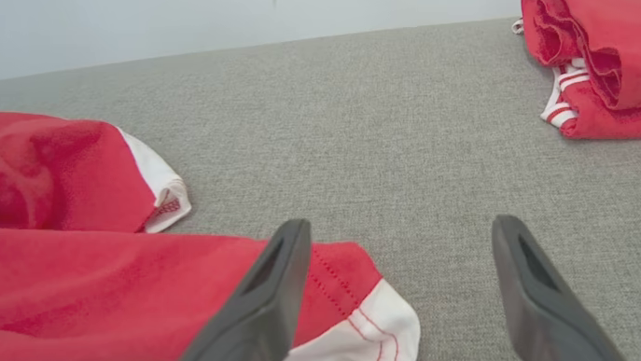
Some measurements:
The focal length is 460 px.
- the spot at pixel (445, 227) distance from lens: 0.197 metres
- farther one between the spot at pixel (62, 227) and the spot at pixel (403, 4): The spot at pixel (403, 4)
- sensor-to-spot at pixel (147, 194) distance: 0.244 metres
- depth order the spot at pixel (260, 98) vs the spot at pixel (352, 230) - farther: The spot at pixel (260, 98)
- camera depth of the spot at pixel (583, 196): 0.191 metres
